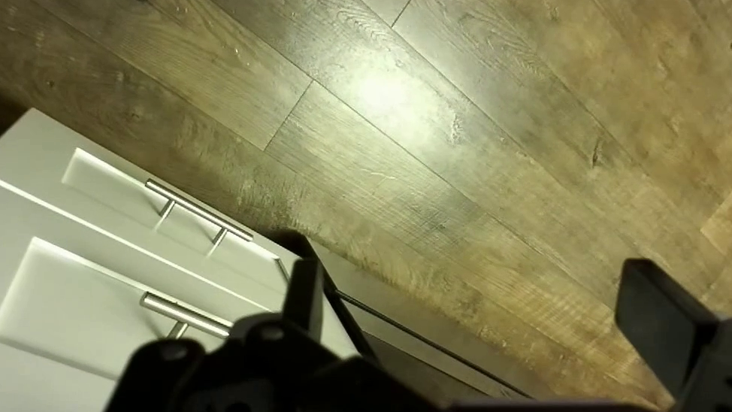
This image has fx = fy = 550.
pixel (20, 31) camera distance:
75.5 cm
range pixel (364, 265) to pixel (106, 277):
63.6 cm
camera depth of pixel (660, 159):
124.1 cm
closest to lens, pixel (106, 277) or pixel (661, 343):
Pixel (661, 343)
pixel (364, 265) z distance from camera:
107.5 cm
